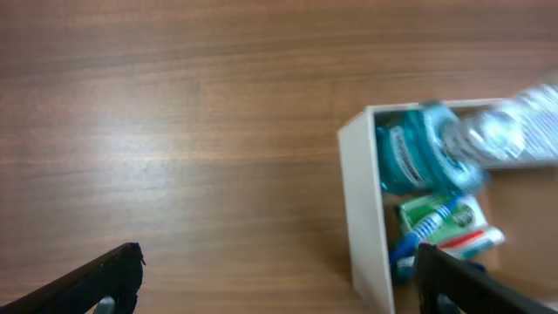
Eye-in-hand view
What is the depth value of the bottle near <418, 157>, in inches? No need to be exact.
About 9 in
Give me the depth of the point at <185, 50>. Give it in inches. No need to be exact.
About 14 in
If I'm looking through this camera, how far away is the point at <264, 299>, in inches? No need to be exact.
About 13 in
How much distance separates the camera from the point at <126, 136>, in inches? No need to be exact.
About 13 in
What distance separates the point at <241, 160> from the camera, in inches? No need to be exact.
About 13 in
